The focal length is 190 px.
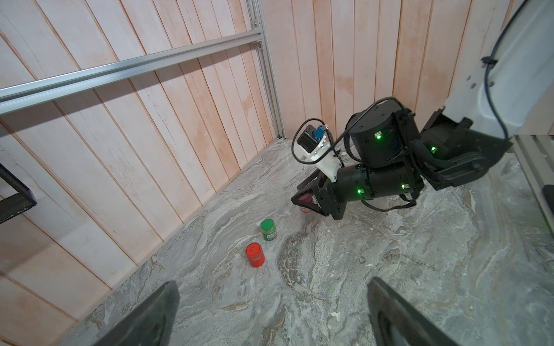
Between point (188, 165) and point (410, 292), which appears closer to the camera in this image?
point (410, 292)

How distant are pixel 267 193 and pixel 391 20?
540 millimetres

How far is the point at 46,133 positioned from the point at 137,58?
0.211m

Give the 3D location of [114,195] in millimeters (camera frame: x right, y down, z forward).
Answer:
(-358, 40, 441)

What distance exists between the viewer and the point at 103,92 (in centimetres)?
40.3

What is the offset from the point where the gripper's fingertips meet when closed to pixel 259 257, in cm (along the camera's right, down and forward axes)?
(-2.5, 10.0, 28.9)

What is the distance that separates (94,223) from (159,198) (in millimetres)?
137

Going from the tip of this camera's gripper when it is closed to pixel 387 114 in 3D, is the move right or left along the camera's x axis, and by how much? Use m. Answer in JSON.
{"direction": "right", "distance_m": 0.139}

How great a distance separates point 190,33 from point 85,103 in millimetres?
302

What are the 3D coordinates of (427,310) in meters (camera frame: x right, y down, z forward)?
(0.222, 0.178, 0.276)

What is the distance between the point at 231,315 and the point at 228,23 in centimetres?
72.6

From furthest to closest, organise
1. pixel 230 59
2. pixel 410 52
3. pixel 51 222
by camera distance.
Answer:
pixel 230 59
pixel 410 52
pixel 51 222

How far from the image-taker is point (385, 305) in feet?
0.270

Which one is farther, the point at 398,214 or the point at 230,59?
the point at 230,59

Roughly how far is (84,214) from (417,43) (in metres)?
0.869

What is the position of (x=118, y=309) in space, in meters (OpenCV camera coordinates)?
(-0.313, 0.253, 0.395)

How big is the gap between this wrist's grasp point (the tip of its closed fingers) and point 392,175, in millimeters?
247

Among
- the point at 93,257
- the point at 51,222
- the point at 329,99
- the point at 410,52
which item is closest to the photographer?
the point at 51,222

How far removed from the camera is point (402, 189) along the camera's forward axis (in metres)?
0.269

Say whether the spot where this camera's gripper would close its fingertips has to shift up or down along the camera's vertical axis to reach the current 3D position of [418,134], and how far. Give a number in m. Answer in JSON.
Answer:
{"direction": "up", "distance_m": 0.098}

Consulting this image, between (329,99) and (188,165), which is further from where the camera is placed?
(329,99)

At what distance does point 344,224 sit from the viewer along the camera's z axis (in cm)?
42.4

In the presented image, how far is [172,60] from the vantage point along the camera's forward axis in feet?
1.528

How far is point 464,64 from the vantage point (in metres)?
0.481

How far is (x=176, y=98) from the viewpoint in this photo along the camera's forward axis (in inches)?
20.40

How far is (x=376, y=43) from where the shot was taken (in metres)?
0.540

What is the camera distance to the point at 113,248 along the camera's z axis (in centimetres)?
44.9
